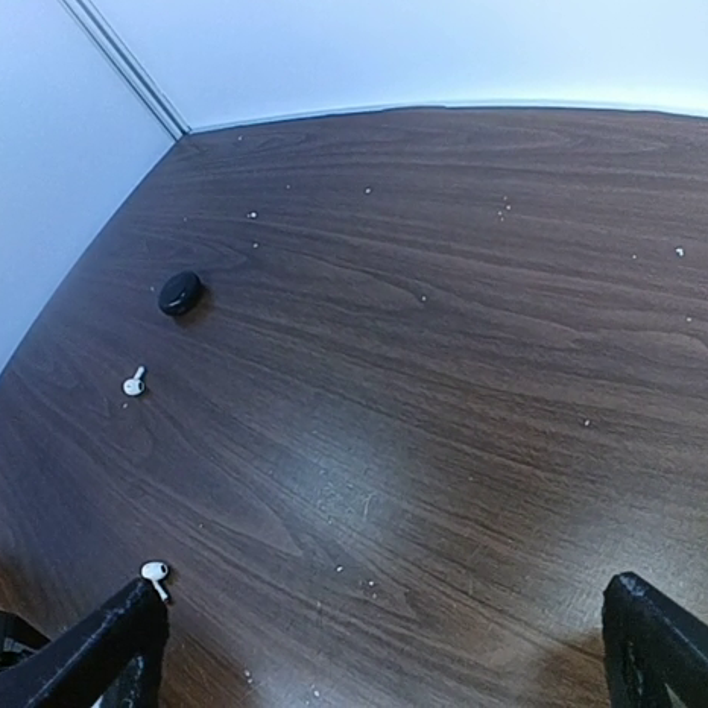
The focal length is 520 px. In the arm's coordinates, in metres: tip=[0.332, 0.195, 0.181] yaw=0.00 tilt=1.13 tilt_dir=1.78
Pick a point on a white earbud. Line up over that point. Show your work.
White earbud: at (154, 567)
Where the gripper would land: (523, 650)
Error right in the image ≈ -0.249 m
Error up in the image ≈ 0.060 m
Image right, in the arm's axes = (cos(yaw), sin(yaw)) = (cos(0.00), sin(0.00)) = (1.000, 0.000)
Image up, in the arm's axes = (-sin(yaw), cos(yaw)) = (0.000, 1.000)
Move = error right * image right + error up * image up = -0.249 * (1.000, 0.000) + 0.060 * (0.000, 1.000) = (-0.249, 0.060) m
Target = tip + move = (0.332, 0.195) + (-0.249, 0.060) = (0.083, 0.255) m
Length of the move = sqrt((-0.249)^2 + 0.060^2) = 0.256 m
Lined up already (within 0.02 m)? 0.256 >= 0.02, so no
